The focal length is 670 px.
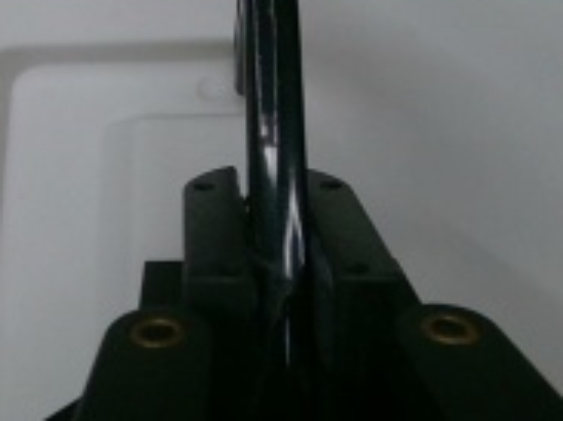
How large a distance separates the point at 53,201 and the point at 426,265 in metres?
0.07

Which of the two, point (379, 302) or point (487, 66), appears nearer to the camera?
point (379, 302)

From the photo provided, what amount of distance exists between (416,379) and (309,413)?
0.02 m

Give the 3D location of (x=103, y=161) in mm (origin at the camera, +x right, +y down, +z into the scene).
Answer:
(-35, -10, 129)

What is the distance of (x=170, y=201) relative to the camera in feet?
0.42

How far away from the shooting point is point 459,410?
2.40 inches

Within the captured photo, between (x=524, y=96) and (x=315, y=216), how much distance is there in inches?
2.74

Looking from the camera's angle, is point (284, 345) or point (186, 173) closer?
point (284, 345)

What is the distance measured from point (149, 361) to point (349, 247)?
2.8 cm

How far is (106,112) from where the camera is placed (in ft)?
0.44

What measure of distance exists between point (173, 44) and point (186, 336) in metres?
0.08

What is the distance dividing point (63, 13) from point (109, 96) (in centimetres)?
2.0

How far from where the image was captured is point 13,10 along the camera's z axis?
13.3 centimetres

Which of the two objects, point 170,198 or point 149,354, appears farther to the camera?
point 170,198

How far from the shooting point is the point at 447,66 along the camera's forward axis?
139mm

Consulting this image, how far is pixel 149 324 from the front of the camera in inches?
2.77

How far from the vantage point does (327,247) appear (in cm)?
8.0

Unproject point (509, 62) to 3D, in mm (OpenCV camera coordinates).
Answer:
(46, -30, 140)

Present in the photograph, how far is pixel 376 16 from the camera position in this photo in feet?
0.47

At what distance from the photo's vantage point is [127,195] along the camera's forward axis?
0.13 m

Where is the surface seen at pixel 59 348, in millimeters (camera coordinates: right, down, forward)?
(-39, 24, 116)
